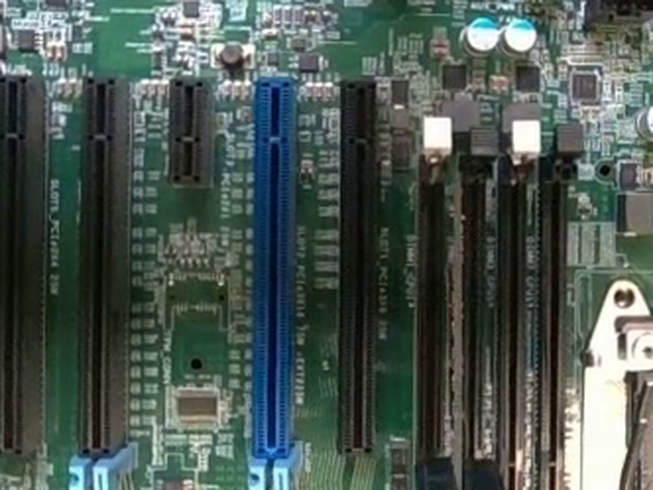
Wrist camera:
From the lens, the point at (443, 12) is about 8 inches away.
The Euclidean distance from the point at (42, 424) to the point at (443, 12) measures 6 inches.
The scene depth at the point at (404, 160) is 8 inches.
From the lens, the point at (583, 274) is about 8 inches away.
Relative to the camera, the point at (471, 197) sits at a depth of 7 inches.
The point at (563, 443) sits 8 inches from the camera.
In this image, the depth of the point at (42, 424) is roughly 8 inches.
The scene depth at the point at (288, 54) is 8 inches.
